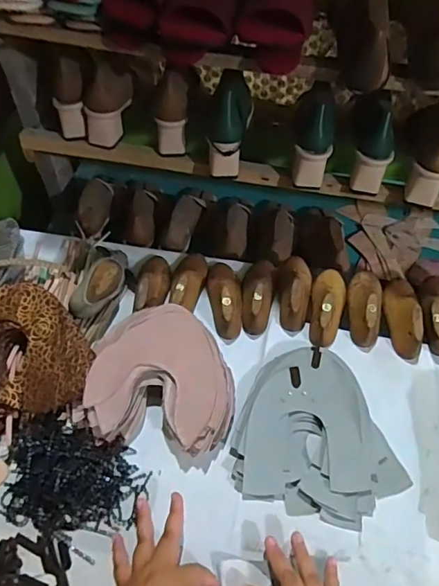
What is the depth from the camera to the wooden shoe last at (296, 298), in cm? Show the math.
Opposite edges: (295, 255), (291, 332)
True span parallel to the image plane ≈ 12.0 cm
Apparent span = √((295 − 291)² + (332 − 255)²) = 77 px
Focal length ≈ 480 px
Distance = focal length × true span ÷ apparent span = 480 × 12.0 ÷ 77 = 74.8 cm
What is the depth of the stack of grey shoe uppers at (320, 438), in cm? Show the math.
Opposite edges: (266, 363), (358, 531)
True span parallel to the image plane ≈ 24.8 cm
Apparent span = √((358 − 266)² + (531 − 363)²) = 192 px
Distance = focal length × true span ÷ apparent span = 480 × 24.8 ÷ 192 = 62.0 cm
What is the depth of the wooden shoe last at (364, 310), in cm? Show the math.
Opposite edges: (365, 270), (362, 348)
True span parallel to the image plane ≈ 11.8 cm
Apparent span = √((365 − 362)² + (348 − 270)²) = 78 px
Distance = focal length × true span ÷ apparent span = 480 × 11.8 ÷ 78 = 72.6 cm
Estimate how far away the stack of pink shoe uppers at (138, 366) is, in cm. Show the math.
Opposite edges: (73, 410), (234, 410)
True span parallel to the image plane ≈ 21.6 cm
Apparent span = 234 − 73 = 161 px
Distance = focal length × true span ÷ apparent span = 480 × 21.6 ÷ 161 = 64.4 cm
